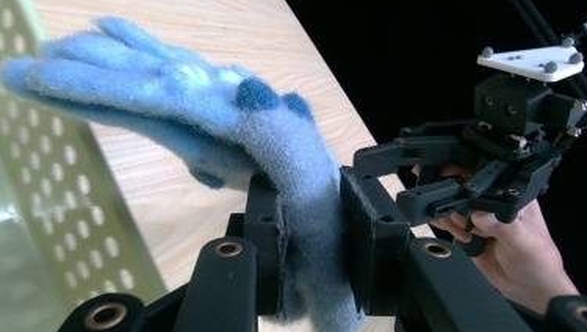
Please tell me the depth of pixel (584, 213) as seen from the camera.
=> Maybe 111.1 cm.
Camera distance of pixel (149, 237)?
=> About 22.8 cm from the camera.
From the camera's point of view, is pixel (60, 16) or pixel (25, 165) farther away?
=> Pixel (60, 16) is further.
Let me check the distance from pixel (77, 285) to pixel (47, 241).
=> Just about 3.0 cm.
Which of the two, pixel (77, 285) or pixel (539, 187), is further from the camera?
=> pixel (539, 187)
